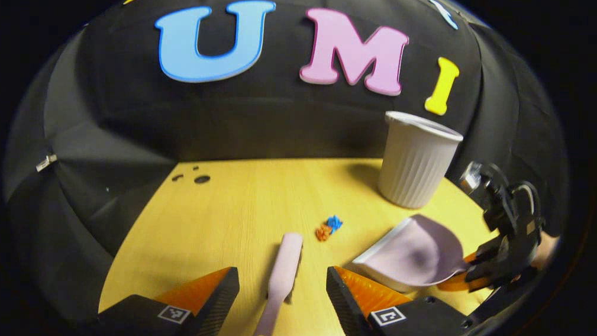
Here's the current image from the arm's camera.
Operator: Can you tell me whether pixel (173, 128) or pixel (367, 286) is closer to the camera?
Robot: Pixel (367, 286), it seems.
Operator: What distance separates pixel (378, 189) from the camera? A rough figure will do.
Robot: Maybe 21 in.
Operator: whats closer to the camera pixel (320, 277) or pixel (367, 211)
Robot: Should be pixel (320, 277).
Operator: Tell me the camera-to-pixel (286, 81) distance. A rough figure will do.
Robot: I'd estimate 19 in.
